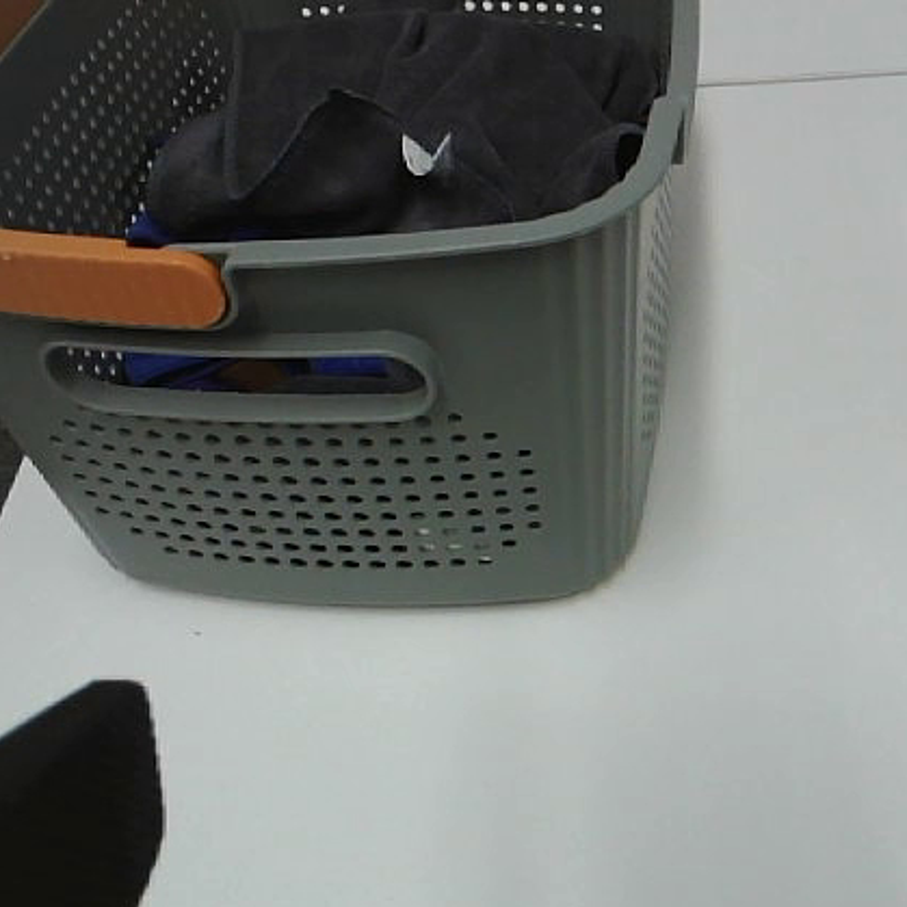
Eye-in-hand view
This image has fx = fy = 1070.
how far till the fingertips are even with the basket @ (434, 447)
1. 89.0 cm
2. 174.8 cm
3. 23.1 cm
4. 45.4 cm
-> 3. 23.1 cm
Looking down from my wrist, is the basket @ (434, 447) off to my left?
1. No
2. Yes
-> 2. Yes
